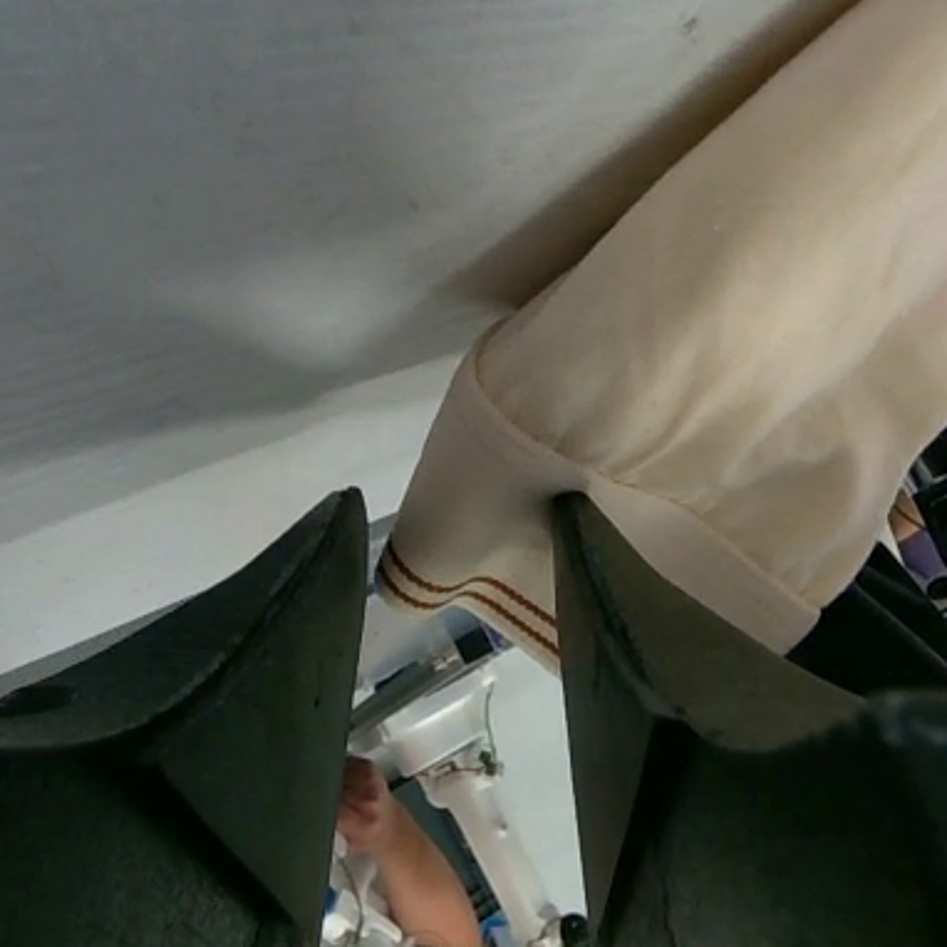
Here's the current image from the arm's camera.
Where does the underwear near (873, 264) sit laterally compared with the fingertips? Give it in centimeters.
Should be 5.8 cm to the right.
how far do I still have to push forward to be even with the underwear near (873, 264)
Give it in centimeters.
The underwear near (873, 264): 2.0 cm.
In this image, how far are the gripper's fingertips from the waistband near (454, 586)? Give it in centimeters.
roughly 1.3 cm
